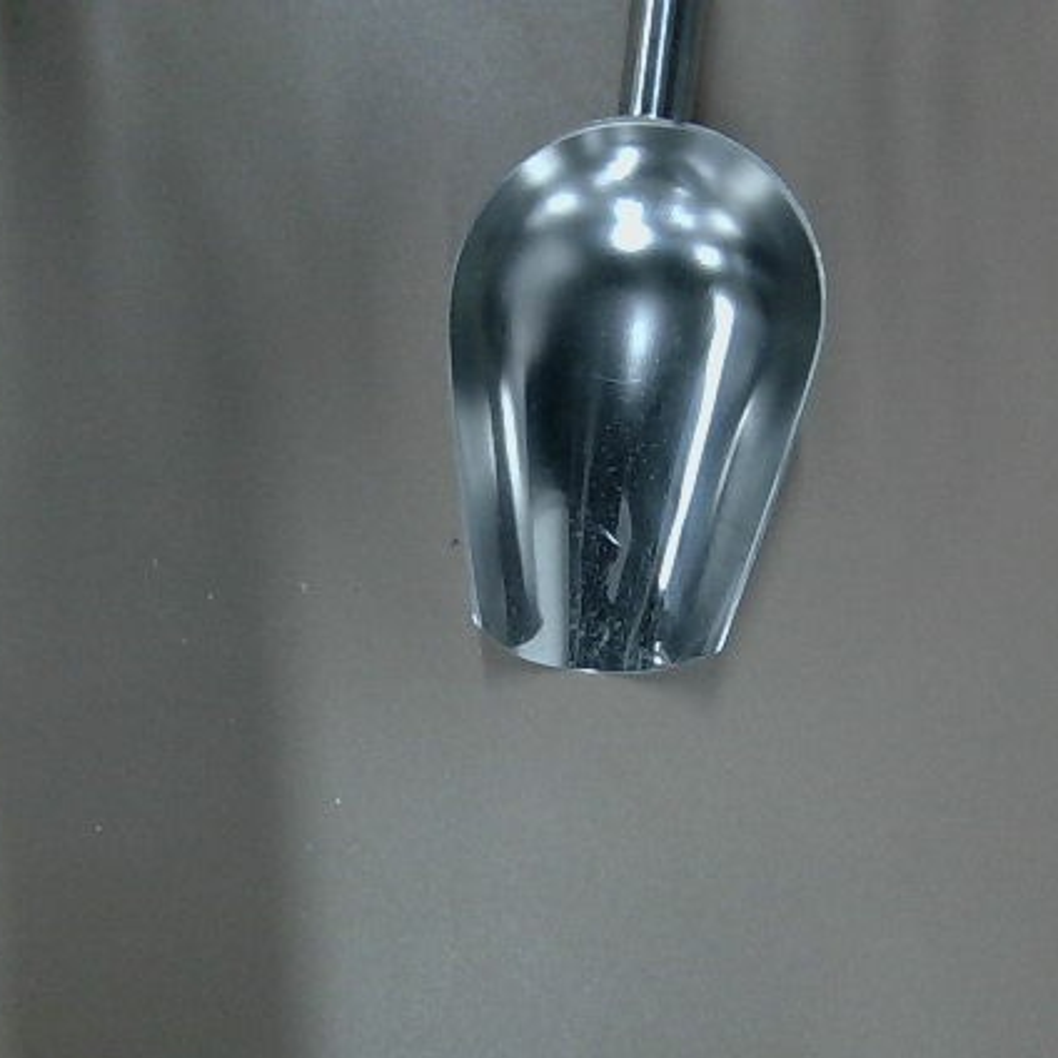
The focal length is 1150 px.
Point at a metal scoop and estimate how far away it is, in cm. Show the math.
Position in the image: (637, 400)
Edges: (450, 336), (822, 336)
Span in the image = 822 - 450 = 372 px
Physical span: about 9.6 cm
Depth = focal length * physical span / span in the image = 1150 * 9.6 / 372 = 29.7 cm
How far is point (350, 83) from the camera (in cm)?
32.8
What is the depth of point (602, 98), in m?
0.330
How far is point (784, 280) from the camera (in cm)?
29.3
